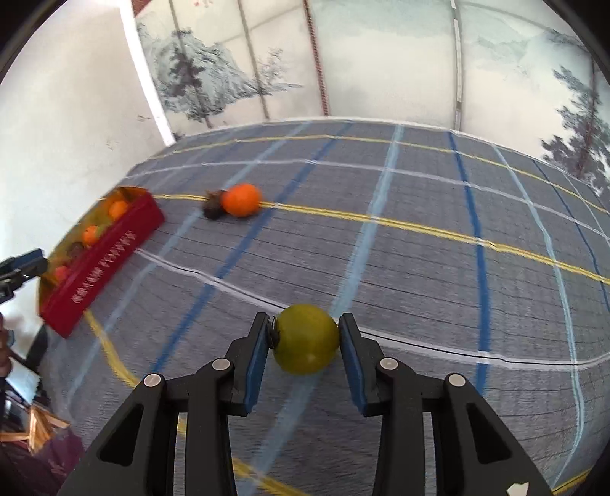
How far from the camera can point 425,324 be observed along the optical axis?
0.134 metres

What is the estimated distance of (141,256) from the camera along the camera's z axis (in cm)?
23.9

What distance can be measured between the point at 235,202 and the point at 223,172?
15.8cm

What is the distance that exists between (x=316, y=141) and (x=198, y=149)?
323 millimetres

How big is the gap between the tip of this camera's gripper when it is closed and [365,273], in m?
0.066

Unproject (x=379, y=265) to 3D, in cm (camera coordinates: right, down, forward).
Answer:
(5.8, 0.5, 17.3)

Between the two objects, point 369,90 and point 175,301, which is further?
point 369,90

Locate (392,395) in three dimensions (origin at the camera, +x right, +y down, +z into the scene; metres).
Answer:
(0.028, 0.043, 0.061)

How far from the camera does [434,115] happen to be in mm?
595

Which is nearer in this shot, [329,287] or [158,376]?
[158,376]

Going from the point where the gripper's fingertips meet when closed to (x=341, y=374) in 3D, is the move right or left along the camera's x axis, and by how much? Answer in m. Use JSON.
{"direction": "right", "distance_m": 0.021}

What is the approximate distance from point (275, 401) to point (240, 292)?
89mm

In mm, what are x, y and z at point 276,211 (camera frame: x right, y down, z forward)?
(-29, -50, 243)

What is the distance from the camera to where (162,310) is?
177mm

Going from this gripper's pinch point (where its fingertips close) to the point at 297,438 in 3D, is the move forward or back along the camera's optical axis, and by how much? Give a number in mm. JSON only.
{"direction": "back", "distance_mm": 28}

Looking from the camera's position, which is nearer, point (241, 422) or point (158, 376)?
point (158, 376)

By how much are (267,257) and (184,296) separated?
0.082 metres

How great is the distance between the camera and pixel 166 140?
1545mm

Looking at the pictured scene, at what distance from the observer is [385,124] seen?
0.405 metres

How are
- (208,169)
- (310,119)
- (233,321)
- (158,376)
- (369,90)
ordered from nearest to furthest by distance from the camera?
(158,376) < (233,321) < (208,169) < (310,119) < (369,90)

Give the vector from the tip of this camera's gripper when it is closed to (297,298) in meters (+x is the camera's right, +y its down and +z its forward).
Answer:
(-0.006, -0.009, 0.037)

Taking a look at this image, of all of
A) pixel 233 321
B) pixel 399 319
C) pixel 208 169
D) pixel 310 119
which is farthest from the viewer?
pixel 310 119

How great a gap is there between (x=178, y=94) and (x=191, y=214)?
5.230ft

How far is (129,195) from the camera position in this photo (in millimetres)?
318

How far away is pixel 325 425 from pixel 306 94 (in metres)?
1.040

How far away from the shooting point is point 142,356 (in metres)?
0.147

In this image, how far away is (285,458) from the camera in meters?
0.094
